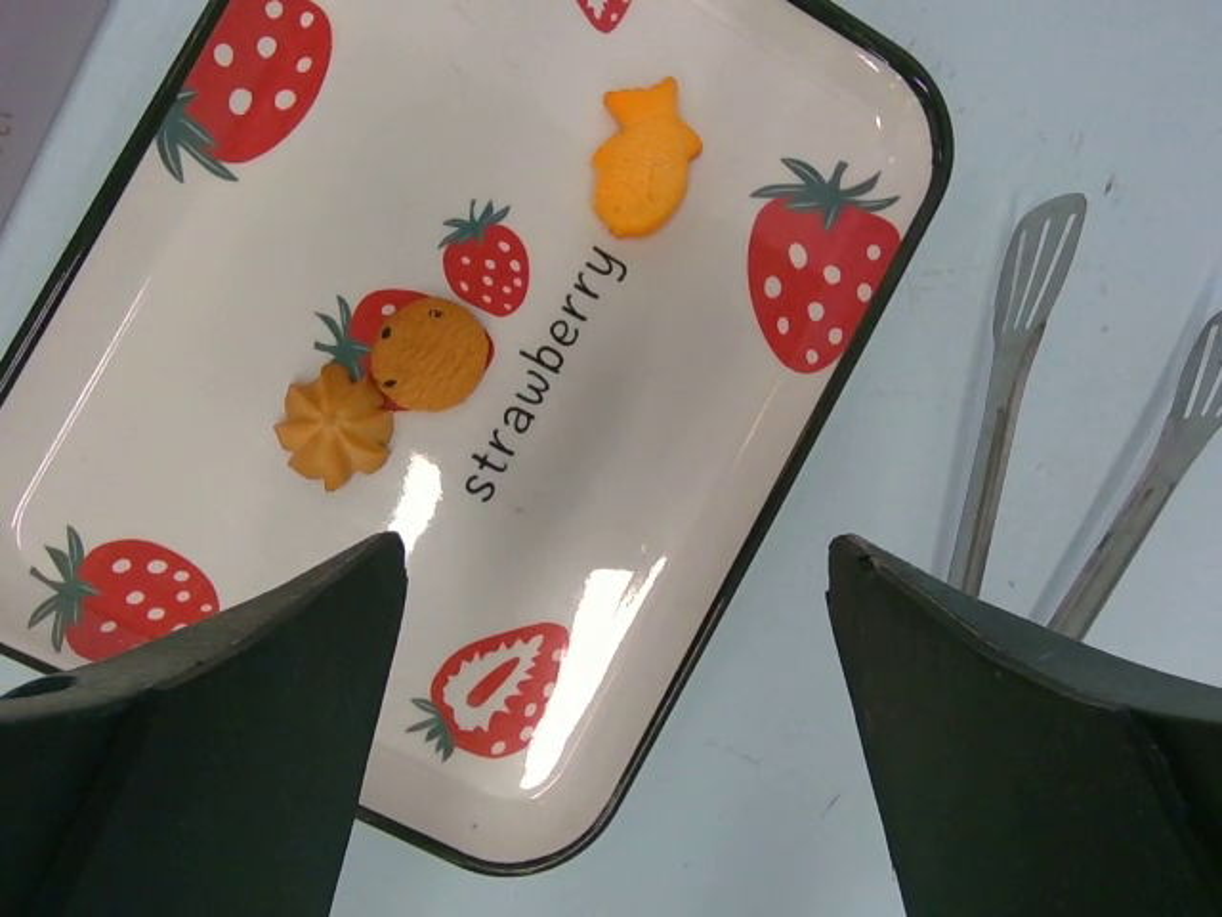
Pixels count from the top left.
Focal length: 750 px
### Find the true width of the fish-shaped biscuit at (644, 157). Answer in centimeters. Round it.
4 centimeters

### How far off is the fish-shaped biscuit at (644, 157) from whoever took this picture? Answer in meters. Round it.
0.28 meters

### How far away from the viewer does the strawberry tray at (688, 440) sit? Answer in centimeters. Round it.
30 centimeters

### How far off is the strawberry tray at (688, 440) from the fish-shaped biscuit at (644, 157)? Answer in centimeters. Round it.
11 centimeters

